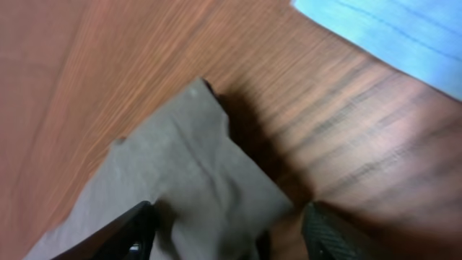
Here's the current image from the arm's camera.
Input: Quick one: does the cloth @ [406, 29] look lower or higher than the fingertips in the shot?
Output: higher
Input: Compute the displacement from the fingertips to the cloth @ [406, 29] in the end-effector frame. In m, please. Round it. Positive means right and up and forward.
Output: [0.06, 0.07, 0.01]
